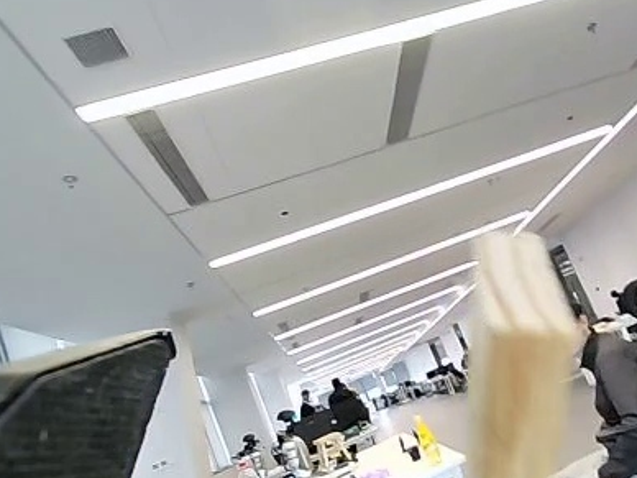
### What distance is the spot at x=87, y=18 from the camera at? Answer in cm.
215.1 cm

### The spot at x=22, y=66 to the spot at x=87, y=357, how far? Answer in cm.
250.7 cm

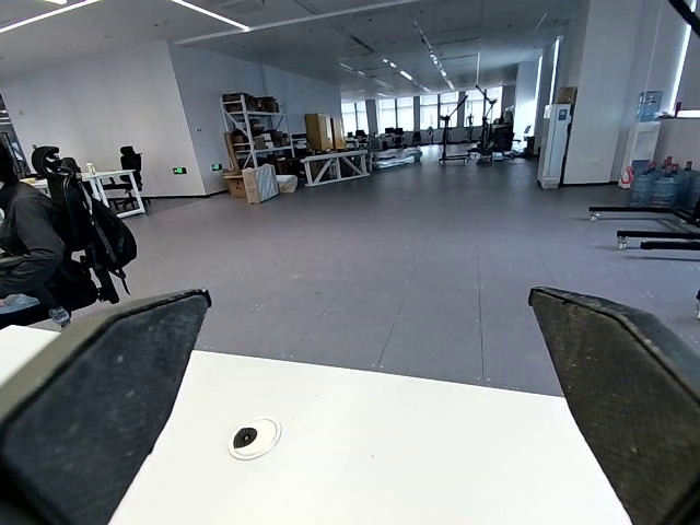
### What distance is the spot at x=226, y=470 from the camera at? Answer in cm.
35.2 cm

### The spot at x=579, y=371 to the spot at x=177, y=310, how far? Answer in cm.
9.9 cm

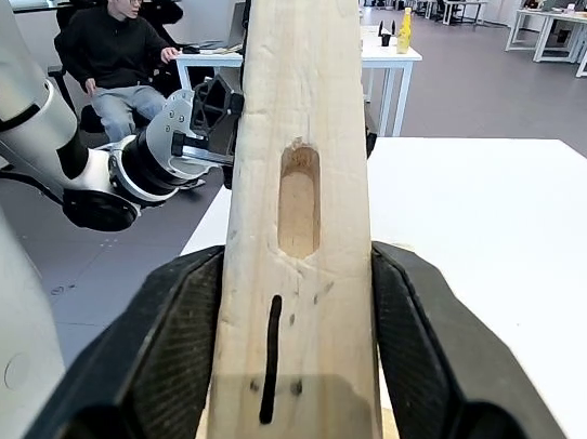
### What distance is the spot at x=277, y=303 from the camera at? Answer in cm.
8.0 cm

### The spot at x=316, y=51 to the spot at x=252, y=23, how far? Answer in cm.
2.4 cm

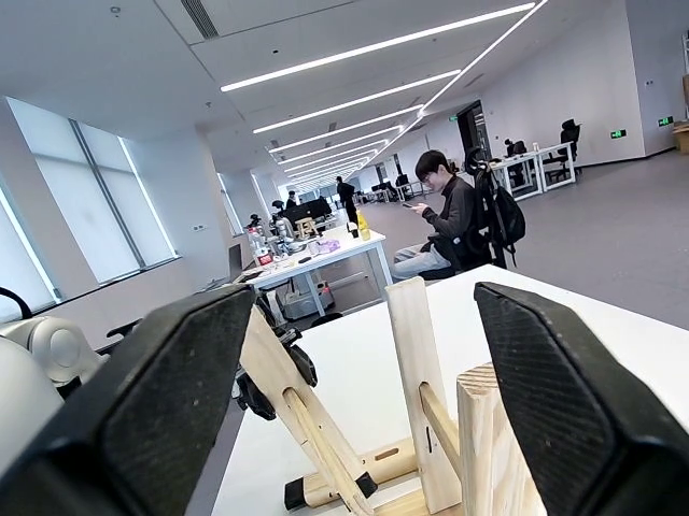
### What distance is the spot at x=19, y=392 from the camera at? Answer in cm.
23.9 cm

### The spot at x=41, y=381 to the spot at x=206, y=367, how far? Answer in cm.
28.9 cm

